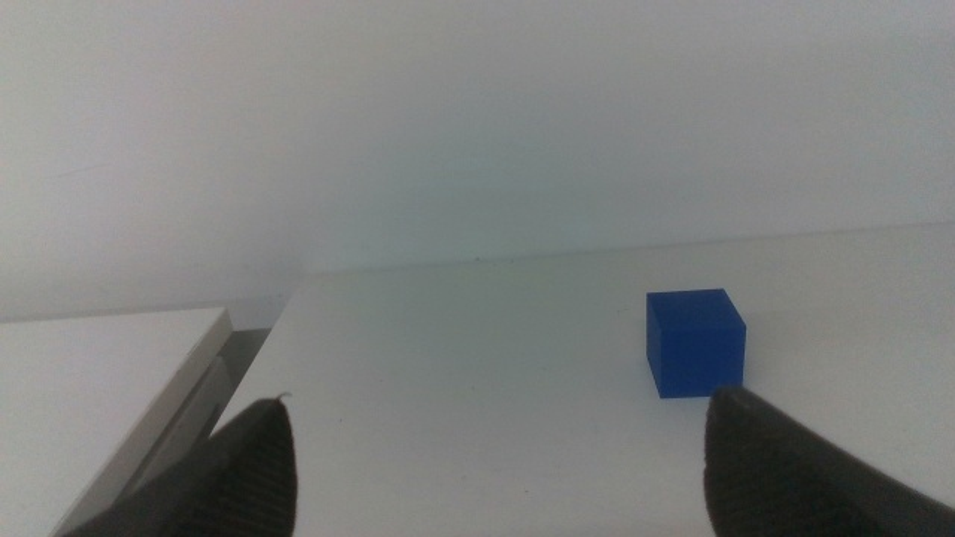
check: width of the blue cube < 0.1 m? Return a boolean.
true
